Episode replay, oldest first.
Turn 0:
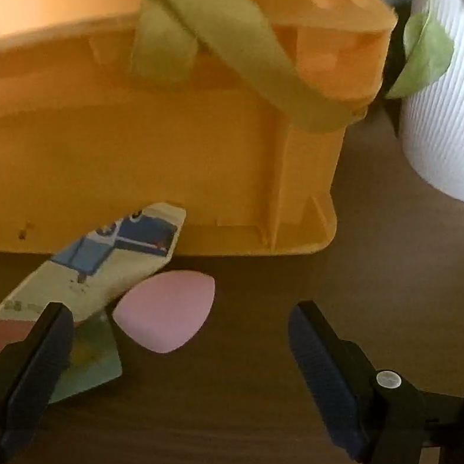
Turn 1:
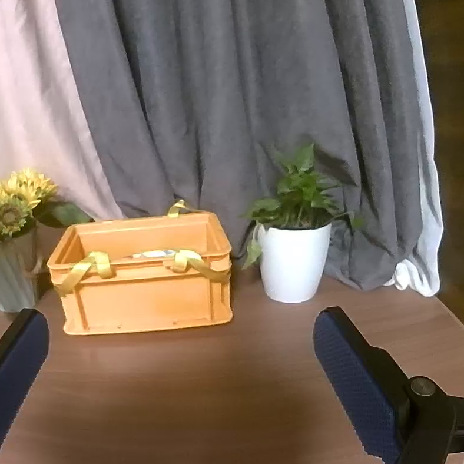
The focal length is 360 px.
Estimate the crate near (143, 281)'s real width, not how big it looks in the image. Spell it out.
Twenty-eight centimetres.
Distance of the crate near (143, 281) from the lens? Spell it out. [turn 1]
Fifty-five centimetres.
